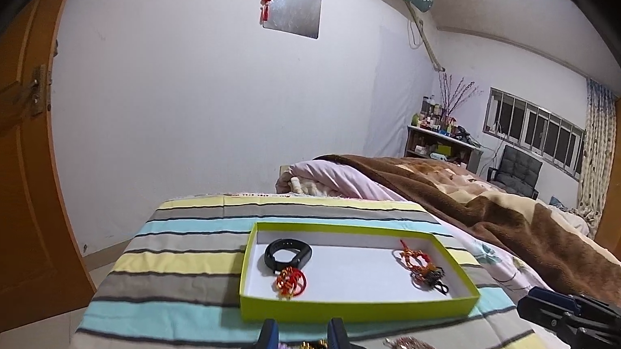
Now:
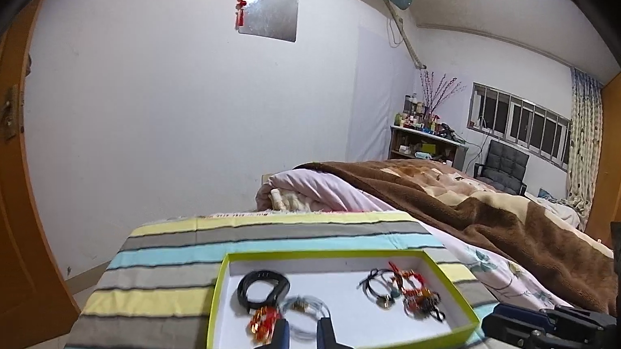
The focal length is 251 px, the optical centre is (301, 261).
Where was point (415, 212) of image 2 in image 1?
[427, 206]
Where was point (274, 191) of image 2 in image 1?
[293, 179]
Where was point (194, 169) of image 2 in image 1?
[214, 156]
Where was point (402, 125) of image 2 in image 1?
[418, 126]
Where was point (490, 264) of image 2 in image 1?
[495, 258]
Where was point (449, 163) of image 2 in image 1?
[464, 165]
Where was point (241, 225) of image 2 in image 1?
[266, 203]
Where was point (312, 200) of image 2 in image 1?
[330, 189]
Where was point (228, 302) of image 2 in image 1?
[255, 264]
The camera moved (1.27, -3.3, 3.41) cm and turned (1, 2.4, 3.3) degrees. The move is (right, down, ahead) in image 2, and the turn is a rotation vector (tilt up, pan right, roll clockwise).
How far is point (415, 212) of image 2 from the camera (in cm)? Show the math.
Same point in image 1: (427, 206)
Lens distortion: too large to triangulate
Depth by eye ~ 65.6 cm
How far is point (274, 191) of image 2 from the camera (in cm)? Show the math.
Same point in image 1: (293, 179)
Lens distortion: small
With the camera's turn undone = (293, 179) rotated by (-1, -2.4, -3.3) degrees = (278, 185)
Parallax in y = 185 - 191 = -6 px, too small to triangulate
Depth by eye ~ 74.0 cm
